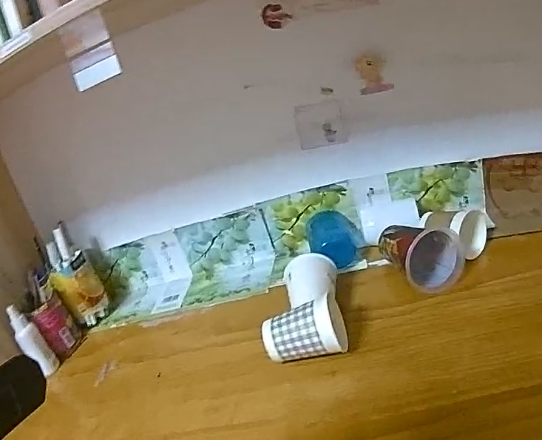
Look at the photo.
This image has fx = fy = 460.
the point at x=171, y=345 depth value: 0.65 meters
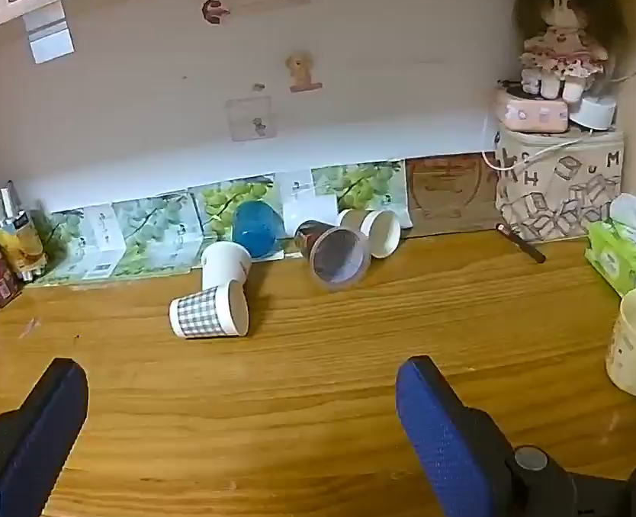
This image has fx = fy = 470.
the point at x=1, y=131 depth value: 0.71 meters
